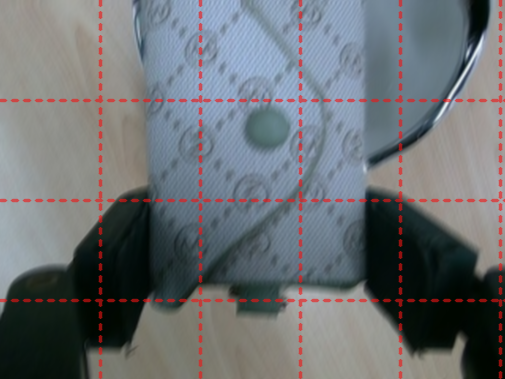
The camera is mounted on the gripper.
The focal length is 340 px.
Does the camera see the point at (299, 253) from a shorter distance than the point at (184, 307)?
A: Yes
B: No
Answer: A
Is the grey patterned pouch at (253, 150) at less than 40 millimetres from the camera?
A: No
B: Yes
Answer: A
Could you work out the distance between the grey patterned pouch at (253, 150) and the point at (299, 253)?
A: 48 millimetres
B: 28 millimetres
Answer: B
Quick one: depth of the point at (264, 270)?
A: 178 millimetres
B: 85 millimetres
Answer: B
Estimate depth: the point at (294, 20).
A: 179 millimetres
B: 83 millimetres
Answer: B
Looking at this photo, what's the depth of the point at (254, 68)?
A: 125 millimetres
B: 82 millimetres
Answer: B
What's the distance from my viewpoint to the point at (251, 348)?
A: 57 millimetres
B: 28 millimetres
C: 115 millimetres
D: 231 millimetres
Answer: D
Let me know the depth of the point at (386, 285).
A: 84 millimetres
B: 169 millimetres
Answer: A
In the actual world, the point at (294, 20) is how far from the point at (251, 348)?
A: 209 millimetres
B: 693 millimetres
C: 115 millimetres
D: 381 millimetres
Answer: A
